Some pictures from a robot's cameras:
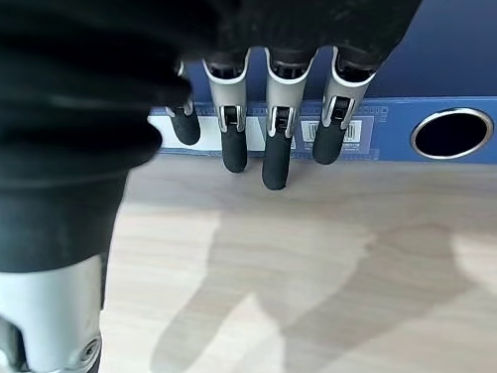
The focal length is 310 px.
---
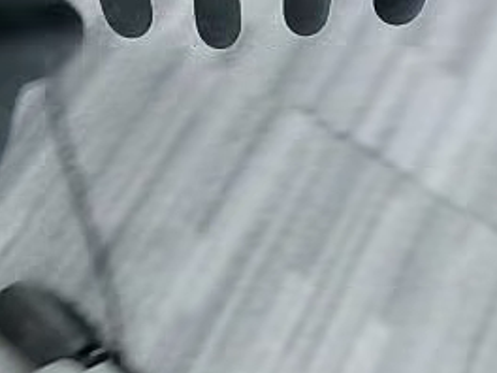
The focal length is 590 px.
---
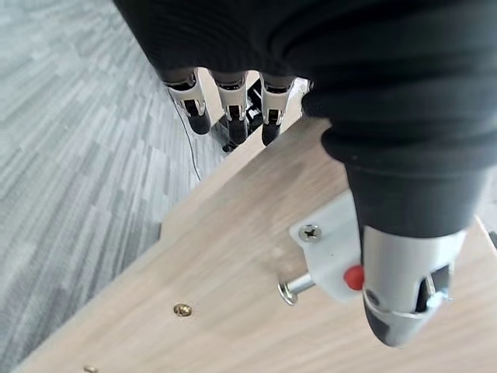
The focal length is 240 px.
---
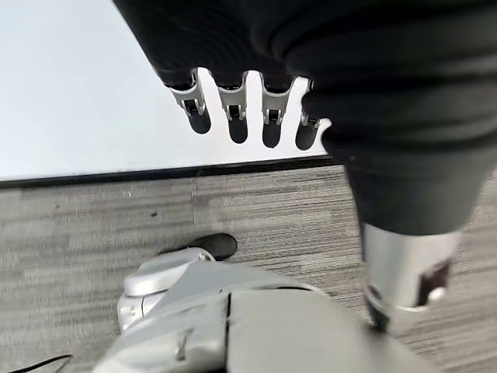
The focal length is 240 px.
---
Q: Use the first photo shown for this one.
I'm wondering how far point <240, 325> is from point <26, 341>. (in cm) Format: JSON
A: {"answer_cm": 8.7}
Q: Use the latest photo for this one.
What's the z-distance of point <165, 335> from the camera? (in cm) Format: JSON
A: {"answer_cm": 8.9}
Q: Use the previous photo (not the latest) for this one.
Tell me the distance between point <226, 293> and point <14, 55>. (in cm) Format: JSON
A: {"answer_cm": 148.8}
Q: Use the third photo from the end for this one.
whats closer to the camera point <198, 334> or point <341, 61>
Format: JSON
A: {"answer": "point <198, 334>"}
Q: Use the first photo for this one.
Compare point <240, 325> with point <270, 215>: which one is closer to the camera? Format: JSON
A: {"answer": "point <240, 325>"}
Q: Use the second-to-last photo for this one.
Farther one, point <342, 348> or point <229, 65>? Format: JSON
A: {"answer": "point <342, 348>"}
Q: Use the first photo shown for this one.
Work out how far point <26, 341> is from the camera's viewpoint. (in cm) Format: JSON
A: {"answer_cm": 6.2}
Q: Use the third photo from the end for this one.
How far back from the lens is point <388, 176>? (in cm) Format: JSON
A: {"answer_cm": 72.9}
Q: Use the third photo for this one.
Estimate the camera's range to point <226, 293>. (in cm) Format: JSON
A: {"answer_cm": 12.2}
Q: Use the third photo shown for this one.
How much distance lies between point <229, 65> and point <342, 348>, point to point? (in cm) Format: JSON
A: {"answer_cm": 17.1}
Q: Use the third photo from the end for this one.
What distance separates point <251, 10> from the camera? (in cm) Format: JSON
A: {"answer_cm": 72.5}
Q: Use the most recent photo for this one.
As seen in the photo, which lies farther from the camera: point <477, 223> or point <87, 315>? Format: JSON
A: {"answer": "point <477, 223>"}
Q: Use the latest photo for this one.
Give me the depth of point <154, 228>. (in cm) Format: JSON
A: {"answer_cm": 58.1}
